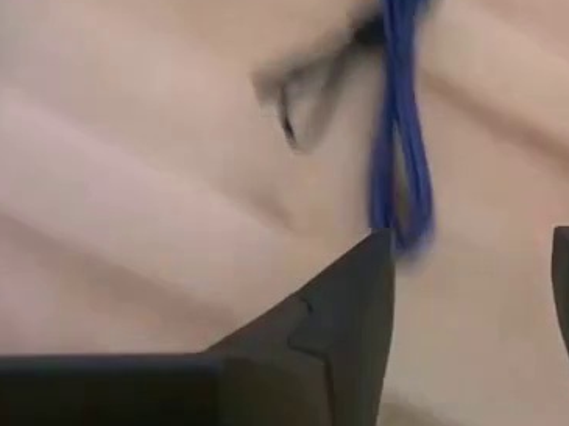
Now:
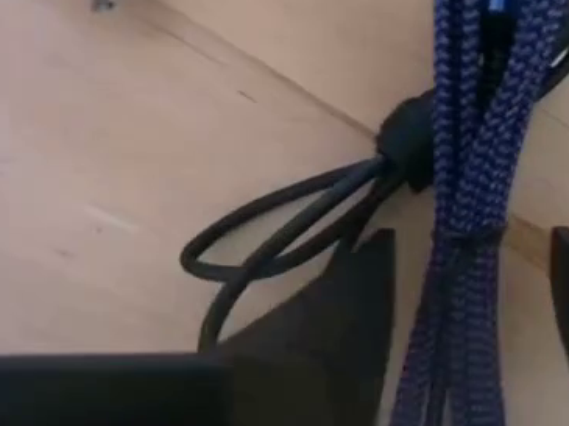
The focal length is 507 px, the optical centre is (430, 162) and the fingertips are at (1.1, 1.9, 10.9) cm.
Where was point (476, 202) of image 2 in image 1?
[399, 39]
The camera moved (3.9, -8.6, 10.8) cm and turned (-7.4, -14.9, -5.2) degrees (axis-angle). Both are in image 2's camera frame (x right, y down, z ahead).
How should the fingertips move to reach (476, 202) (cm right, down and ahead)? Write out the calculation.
Match in image 1: (399, 39)
Lens distortion: small
With the camera's turn undone = (399, 39) rotated by (7.4, 14.9, 5.2) degrees = (549, -33)
Parallax in y = -33 - 202 = -235 px
Pixels from centre = -33 - 162 = -195 px
Depth = (focal length × move down - pixels from centre × move ahead) / parallax = (507 × (-8.6) - (-195) × 10.8) / (-235) = (-4360.2 - (-2106)) / (-235) = -2254.2 / (-235) = 9.6 cm
Right of the camera = (x - centre x) × depth / focal length = (476 - 430) × 9.6 / 507 = 0.9 cm
Down from the camera = (y - centre y) × depth / focal length = (202 - 162) × 9.6 / 507 = 0.8 cm
Offset = (right, down, depth) - fingertips = (0.9, 0.8, 9.6) - (1.1, 1.9, 10.9) = (-0.2, -1.1, -1.3) cm
Between the fingers? maybe
